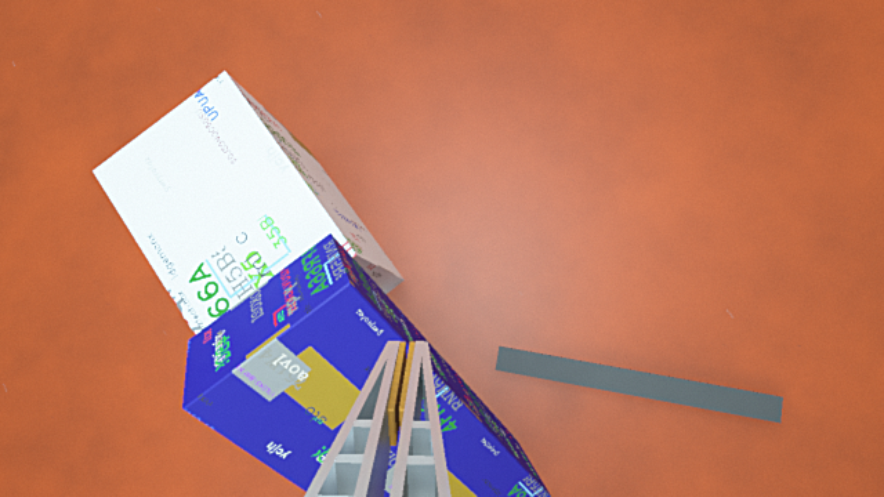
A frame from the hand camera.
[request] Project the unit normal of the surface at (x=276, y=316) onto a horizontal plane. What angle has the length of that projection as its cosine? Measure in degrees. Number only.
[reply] 44
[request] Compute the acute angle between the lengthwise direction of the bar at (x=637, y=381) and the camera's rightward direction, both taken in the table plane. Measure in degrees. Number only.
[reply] 10
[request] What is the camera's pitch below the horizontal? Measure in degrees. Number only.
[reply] 79
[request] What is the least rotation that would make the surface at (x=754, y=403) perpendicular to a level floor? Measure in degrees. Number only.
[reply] 90
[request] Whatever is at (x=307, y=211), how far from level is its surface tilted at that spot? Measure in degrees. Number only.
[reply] 0
